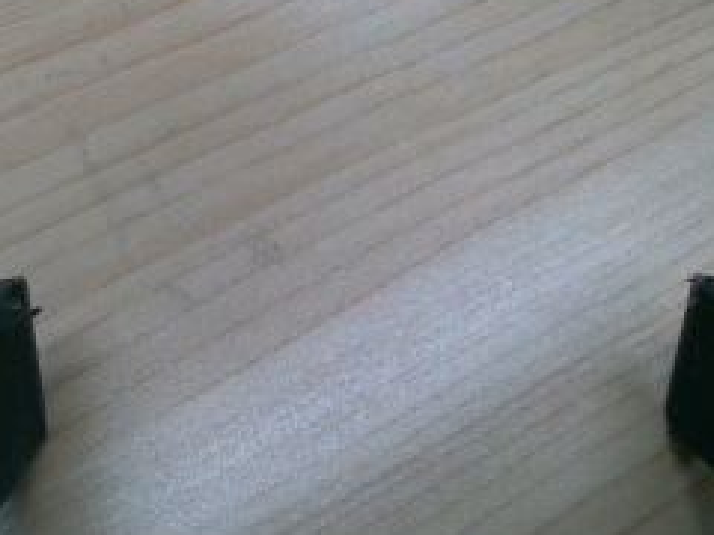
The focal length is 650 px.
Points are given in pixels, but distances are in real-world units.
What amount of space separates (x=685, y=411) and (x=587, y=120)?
0.188 feet

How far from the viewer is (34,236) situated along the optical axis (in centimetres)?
10.5

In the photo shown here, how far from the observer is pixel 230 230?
0.109m

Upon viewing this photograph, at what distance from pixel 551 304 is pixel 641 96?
0.163 ft

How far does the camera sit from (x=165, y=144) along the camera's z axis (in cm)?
11.6

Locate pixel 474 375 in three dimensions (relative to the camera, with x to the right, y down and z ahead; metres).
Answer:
(0.018, 0.017, 0.101)

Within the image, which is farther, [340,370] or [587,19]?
[587,19]

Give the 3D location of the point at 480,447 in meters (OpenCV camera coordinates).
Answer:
(0.018, 0.026, 0.097)

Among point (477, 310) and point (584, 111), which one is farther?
point (584, 111)

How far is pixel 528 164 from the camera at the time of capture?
0.394ft

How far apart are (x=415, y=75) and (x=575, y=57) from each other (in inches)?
1.28

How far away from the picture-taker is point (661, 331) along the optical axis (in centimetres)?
10.8

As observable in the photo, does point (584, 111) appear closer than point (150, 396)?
No

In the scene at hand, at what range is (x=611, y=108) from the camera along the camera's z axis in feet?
0.418

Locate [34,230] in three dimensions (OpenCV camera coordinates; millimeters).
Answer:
(-56, -6, 106)

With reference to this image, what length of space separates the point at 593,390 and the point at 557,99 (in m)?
0.057

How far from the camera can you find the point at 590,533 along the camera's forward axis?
0.305 feet

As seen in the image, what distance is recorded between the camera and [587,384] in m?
0.103

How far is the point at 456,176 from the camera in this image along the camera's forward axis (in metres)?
0.118

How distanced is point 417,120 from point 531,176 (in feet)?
0.075
